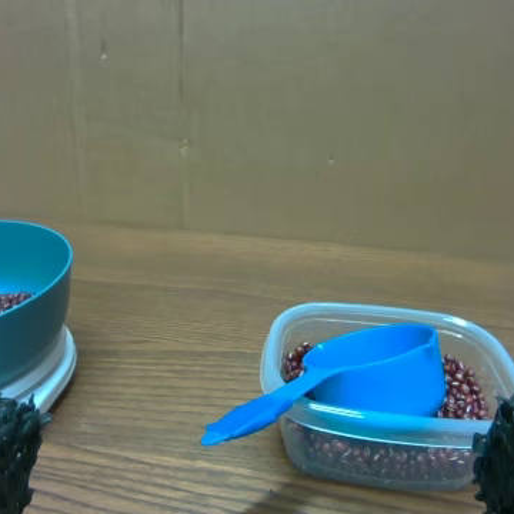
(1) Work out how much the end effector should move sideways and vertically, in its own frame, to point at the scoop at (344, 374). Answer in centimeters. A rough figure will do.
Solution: Move the gripper 4 centimeters to the right and 10 centimeters down.
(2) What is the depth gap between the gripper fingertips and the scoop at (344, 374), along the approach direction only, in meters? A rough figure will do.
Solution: Still 0.14 meters.
